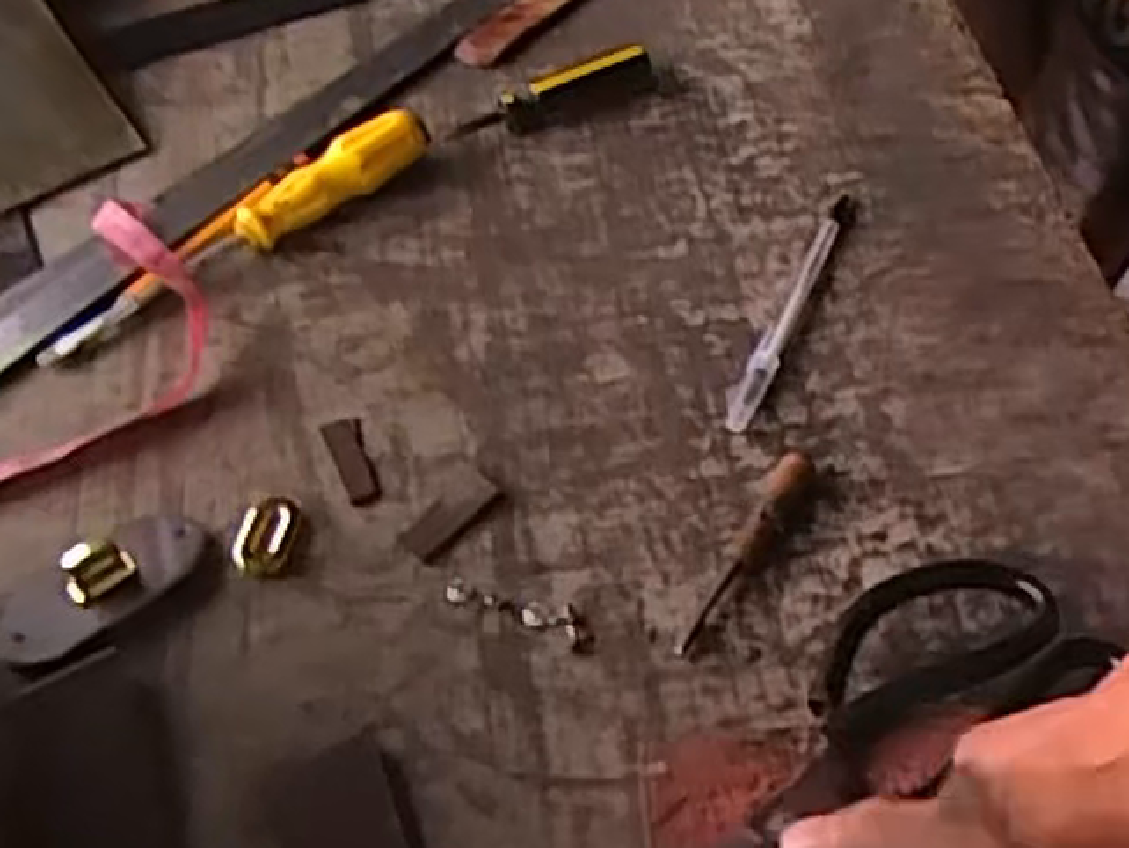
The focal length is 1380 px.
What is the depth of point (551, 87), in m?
0.70
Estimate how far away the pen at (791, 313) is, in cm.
61.7
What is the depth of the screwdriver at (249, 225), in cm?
63.3
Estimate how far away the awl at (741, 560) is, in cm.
52.3
